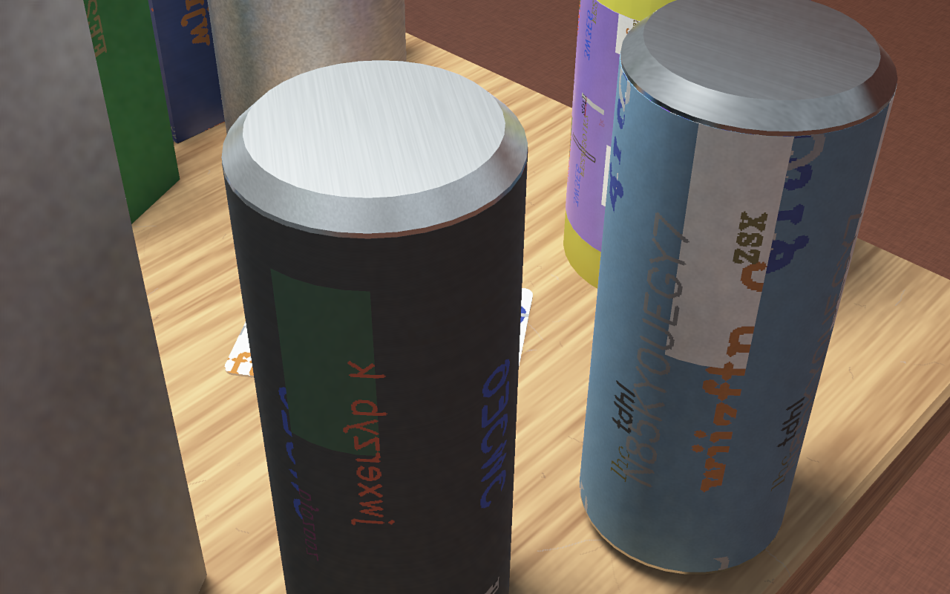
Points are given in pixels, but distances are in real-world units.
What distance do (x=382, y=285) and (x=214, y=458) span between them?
0.150 m

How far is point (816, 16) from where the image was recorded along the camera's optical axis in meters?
0.238

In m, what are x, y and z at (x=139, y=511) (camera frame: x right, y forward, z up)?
(-0.070, 0.249, -0.045)

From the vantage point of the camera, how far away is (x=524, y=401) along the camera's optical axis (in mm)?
344

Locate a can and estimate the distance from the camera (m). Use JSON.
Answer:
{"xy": [723, 268], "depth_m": 0.232}

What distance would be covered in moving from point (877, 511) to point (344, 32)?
22.4 centimetres

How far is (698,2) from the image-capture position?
9.54 inches

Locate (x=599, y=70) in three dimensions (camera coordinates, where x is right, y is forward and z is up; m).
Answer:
(0.035, 0.340, 0.065)

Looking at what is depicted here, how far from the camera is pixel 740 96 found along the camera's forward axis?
21.3 centimetres

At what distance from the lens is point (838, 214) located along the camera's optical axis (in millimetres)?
229

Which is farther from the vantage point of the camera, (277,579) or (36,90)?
(277,579)

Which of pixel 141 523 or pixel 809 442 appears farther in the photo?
pixel 809 442

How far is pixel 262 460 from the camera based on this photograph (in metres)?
0.325

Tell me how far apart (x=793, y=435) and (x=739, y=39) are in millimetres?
93

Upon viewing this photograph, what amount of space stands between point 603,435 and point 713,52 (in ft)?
0.322

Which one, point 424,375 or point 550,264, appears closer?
point 424,375

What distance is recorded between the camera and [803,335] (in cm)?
24.7

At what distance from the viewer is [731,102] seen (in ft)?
0.700
